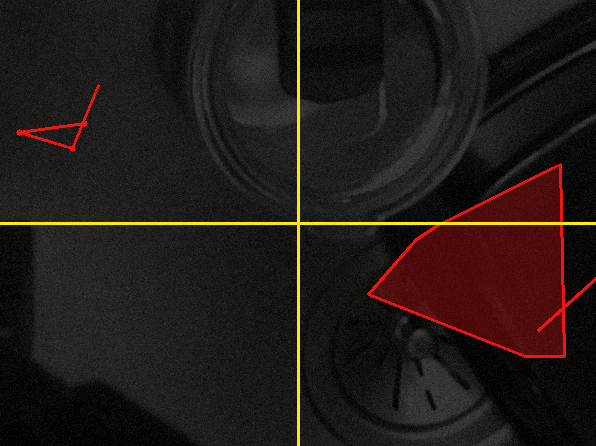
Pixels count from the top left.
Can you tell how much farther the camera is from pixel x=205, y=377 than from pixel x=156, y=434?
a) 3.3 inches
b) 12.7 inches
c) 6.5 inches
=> b
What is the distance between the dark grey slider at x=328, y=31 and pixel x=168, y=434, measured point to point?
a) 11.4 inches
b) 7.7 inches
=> b
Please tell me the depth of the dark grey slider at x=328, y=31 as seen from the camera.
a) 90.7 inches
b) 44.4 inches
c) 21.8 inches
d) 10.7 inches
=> d
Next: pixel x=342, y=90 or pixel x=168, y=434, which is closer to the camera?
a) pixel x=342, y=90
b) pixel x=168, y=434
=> b
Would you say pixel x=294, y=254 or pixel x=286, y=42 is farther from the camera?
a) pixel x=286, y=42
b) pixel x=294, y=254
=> b
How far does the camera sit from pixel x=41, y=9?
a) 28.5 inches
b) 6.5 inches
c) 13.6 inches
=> c
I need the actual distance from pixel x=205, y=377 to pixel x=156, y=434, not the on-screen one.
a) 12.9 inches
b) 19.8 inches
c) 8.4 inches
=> a
